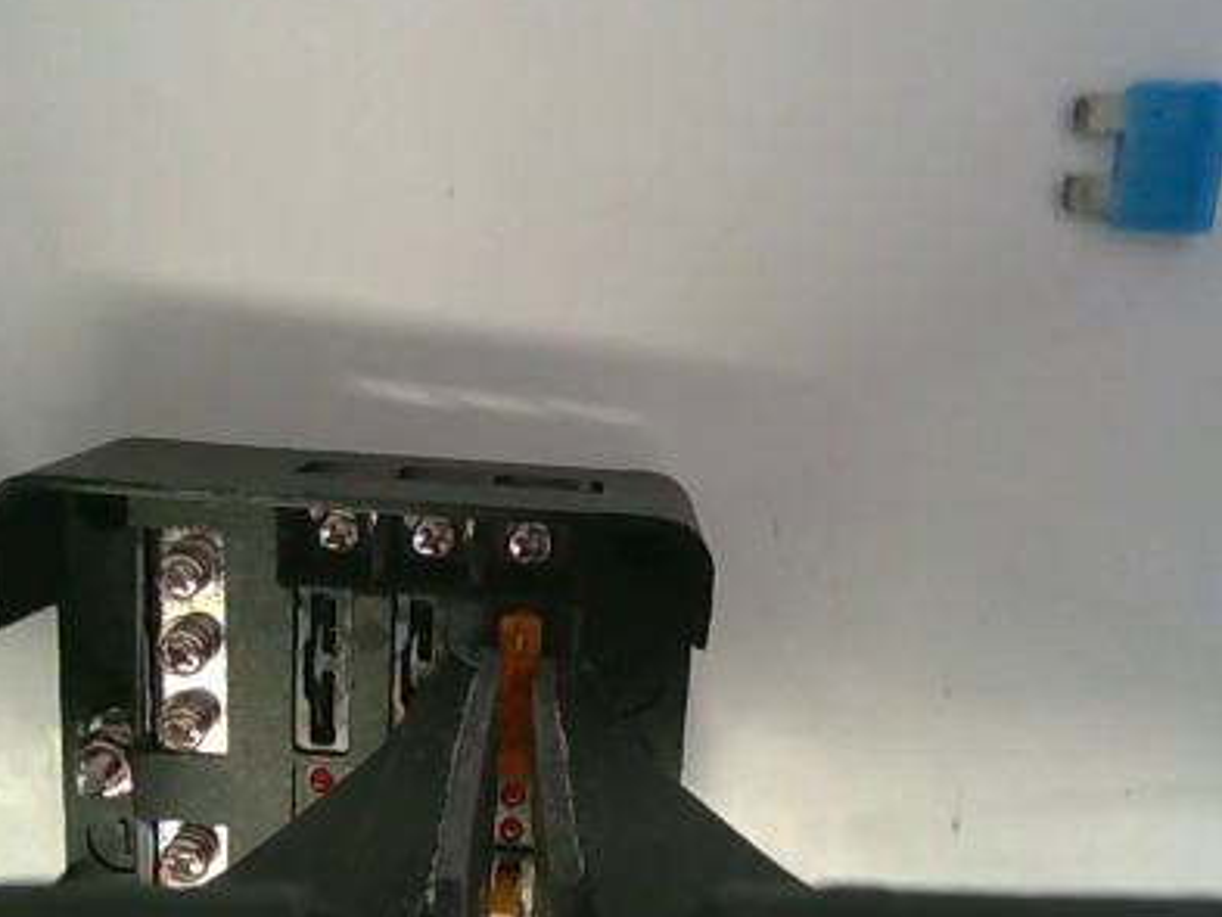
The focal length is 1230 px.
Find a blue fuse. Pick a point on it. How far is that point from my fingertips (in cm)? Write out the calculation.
Where the fingertips would meet: at (490, 681), depth ≈ 14.9 cm
Blue fuse: at (1167, 122), depth ≈ 15.3 cm
Forward = object depth − fingertip depth = 15.3 − 14.9 = 0.4 cm
Right of the fingertips ≈ 8.5 cm
Down from the fingertips ≈ -7.0 cm
Total distance = √(forward² + right² + down²) = √(0.4² + 8.5² + (-7.0)²) = 11.0 cm
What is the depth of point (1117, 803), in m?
0.18
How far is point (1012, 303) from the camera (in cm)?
16.3
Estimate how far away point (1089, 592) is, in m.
0.17
